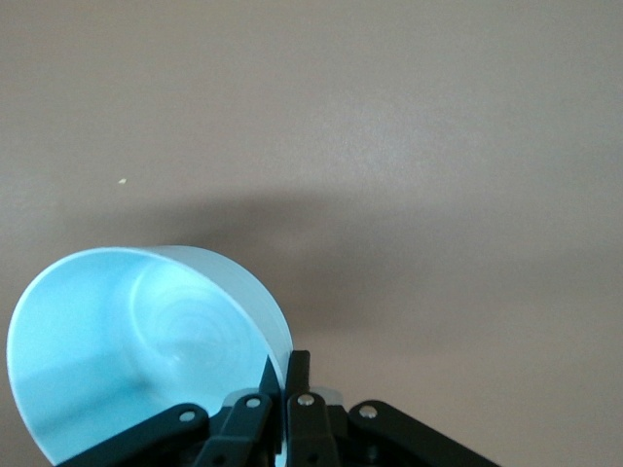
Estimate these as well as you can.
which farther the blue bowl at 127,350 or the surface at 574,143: surface at 574,143
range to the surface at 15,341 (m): 0.145
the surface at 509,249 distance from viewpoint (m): 0.305
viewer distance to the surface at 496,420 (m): 0.325
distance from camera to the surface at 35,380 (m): 0.153
